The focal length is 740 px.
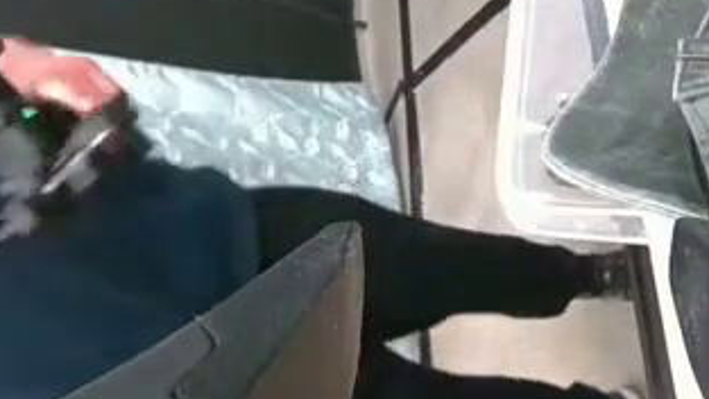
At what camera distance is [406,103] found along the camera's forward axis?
2.627 meters

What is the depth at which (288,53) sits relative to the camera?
8.880ft

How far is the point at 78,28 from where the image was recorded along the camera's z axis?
2.334m

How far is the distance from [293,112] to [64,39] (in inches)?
28.63

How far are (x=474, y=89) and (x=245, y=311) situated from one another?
220.8 centimetres

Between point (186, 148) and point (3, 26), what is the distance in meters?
0.611

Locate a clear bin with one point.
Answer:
(547,71)

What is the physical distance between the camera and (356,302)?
0.103m

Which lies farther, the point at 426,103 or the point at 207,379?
the point at 426,103

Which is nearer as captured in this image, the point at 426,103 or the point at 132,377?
the point at 132,377

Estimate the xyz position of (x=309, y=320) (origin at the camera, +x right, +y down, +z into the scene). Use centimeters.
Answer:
(-0.4, 1.3, 8.0)

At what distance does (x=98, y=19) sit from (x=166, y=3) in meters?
0.243

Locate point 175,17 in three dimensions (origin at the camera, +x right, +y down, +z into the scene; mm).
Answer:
(-590, -618, 2534)

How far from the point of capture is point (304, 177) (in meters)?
2.442

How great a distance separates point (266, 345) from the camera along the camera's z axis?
73mm

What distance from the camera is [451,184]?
89.83 inches

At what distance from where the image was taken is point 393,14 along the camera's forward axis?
9.219 feet
